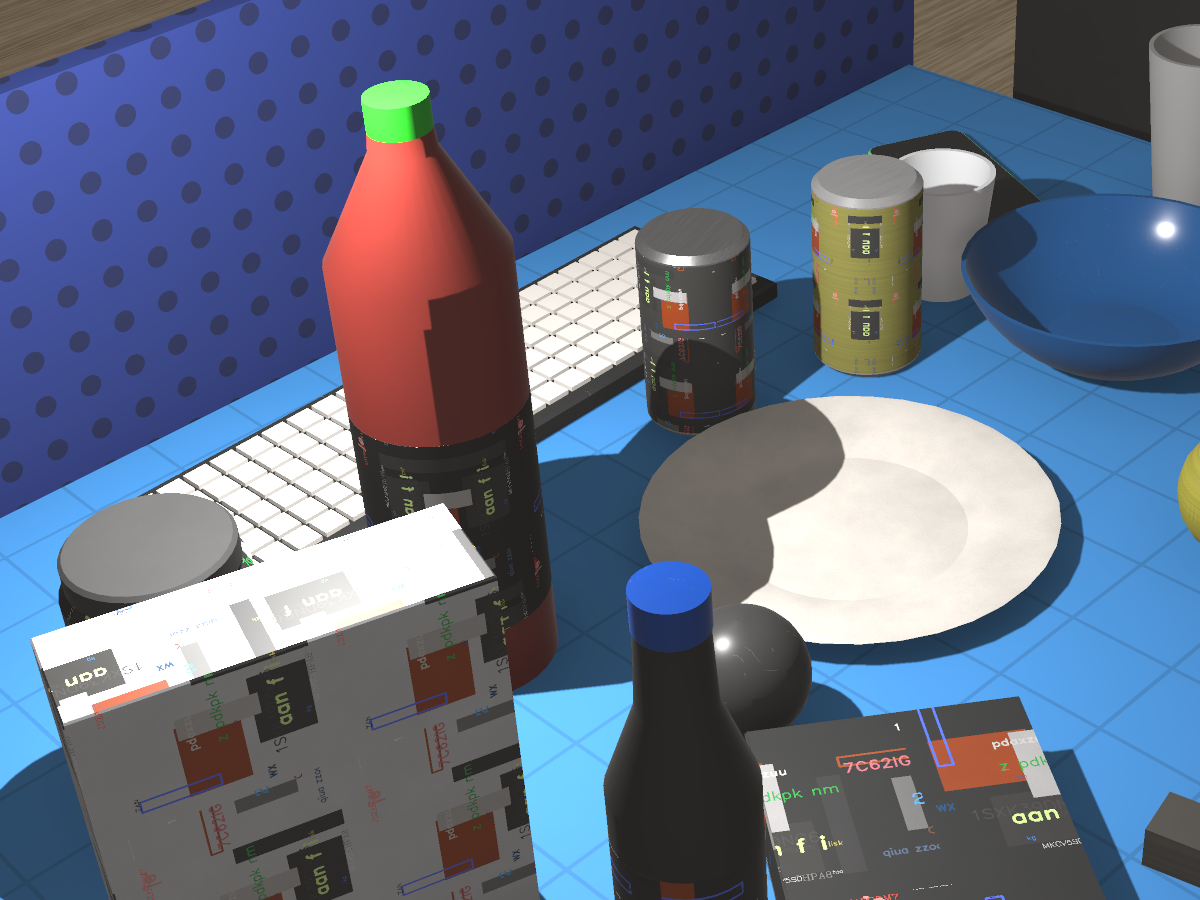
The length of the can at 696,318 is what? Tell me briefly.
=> The estimate for the length of the can at 696,318 is 0.129 meters.
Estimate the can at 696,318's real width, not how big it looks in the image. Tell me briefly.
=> The can at 696,318 is roughly 0.064 meters across.
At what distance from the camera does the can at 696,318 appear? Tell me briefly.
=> The camera is separated from the can at 696,318 by 1.144 meters.
